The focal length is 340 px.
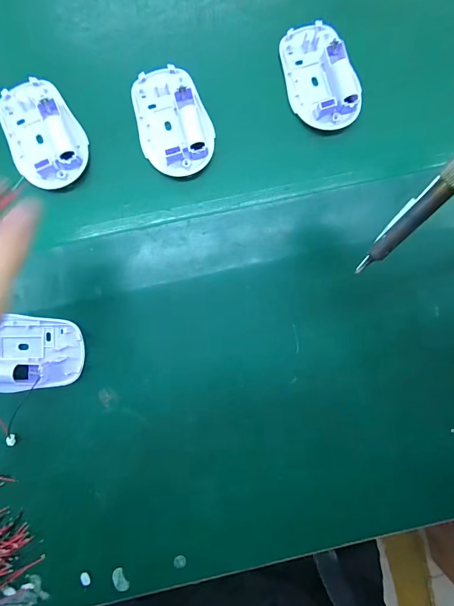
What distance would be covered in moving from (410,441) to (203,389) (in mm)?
188

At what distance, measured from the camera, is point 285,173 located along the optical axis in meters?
0.304

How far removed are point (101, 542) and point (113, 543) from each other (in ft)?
0.033

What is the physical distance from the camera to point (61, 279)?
11.13 inches

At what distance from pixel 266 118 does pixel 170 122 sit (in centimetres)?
8.5

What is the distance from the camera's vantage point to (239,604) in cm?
32.3

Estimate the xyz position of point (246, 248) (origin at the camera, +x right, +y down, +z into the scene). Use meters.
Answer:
(0.017, -0.047, 0.290)

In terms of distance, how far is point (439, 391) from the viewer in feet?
0.994

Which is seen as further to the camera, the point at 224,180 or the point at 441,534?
the point at 441,534

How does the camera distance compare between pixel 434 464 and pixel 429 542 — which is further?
pixel 429 542

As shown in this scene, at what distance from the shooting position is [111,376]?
11.34 inches

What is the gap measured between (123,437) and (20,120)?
28.5 cm

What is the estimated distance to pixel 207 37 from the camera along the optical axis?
30.3cm

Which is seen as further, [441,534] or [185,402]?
[441,534]

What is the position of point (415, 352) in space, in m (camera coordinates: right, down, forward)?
(0.167, 0.044, 0.301)

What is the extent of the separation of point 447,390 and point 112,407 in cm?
29.4

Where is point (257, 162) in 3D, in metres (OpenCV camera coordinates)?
(0.028, -0.126, 0.305)

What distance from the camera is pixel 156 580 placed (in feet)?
0.939

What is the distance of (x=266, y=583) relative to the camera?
33.3 cm

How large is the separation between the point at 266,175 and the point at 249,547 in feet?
1.039

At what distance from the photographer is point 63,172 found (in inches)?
11.28
